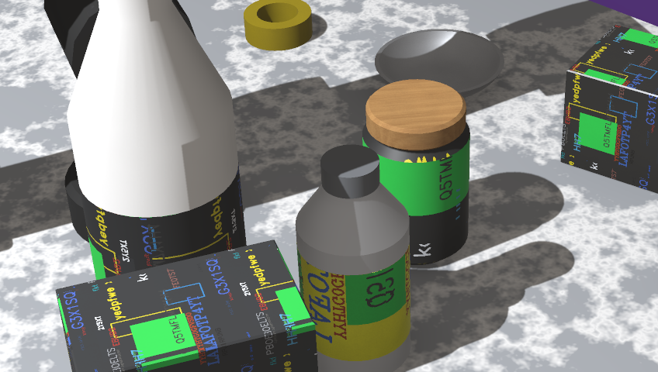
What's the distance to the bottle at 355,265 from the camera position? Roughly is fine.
699 millimetres
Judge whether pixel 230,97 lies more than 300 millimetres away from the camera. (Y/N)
Y
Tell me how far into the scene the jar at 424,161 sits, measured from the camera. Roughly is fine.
776 millimetres
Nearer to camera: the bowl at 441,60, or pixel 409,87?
Pixel 409,87
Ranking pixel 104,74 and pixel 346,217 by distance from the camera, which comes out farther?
Pixel 346,217
